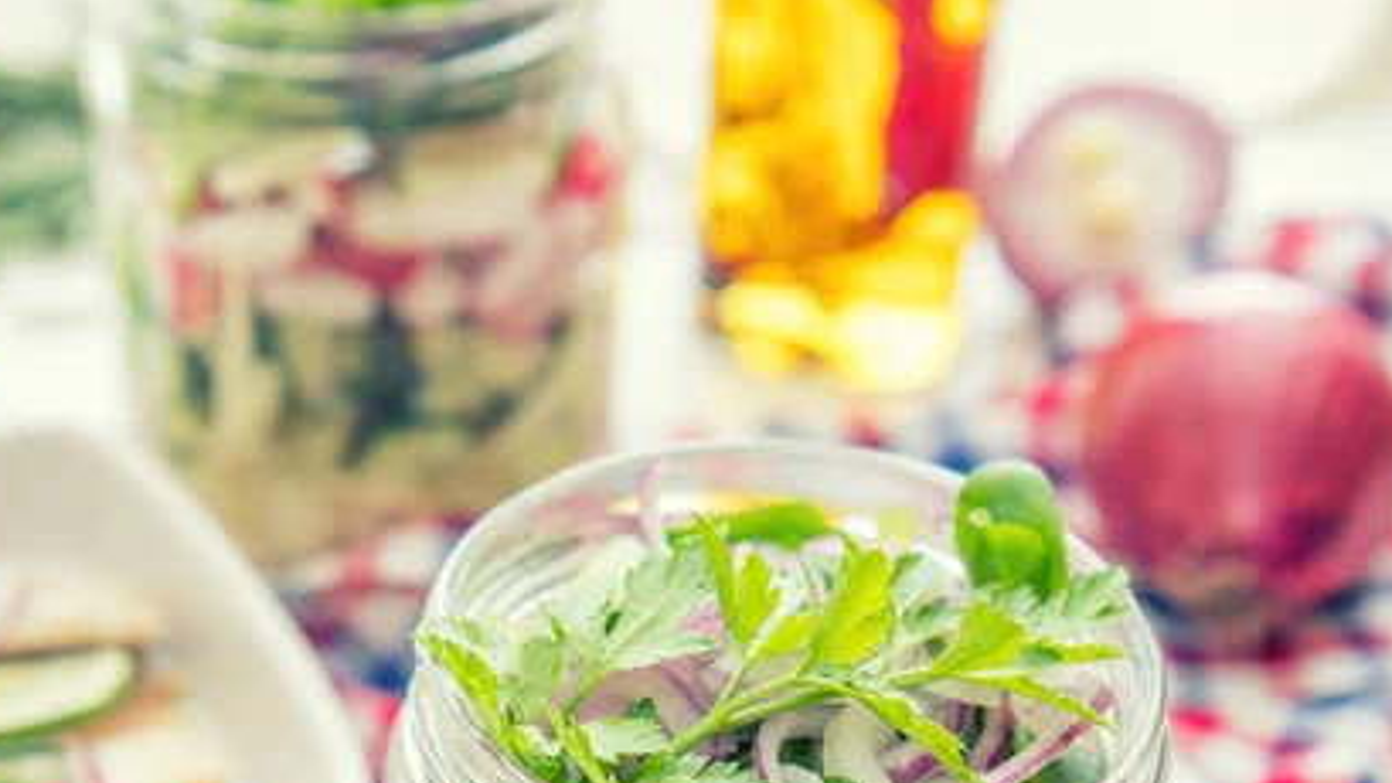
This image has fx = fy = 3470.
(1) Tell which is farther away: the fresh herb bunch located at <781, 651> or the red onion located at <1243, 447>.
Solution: The red onion.
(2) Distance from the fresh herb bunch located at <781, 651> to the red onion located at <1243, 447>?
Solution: 7.7in.
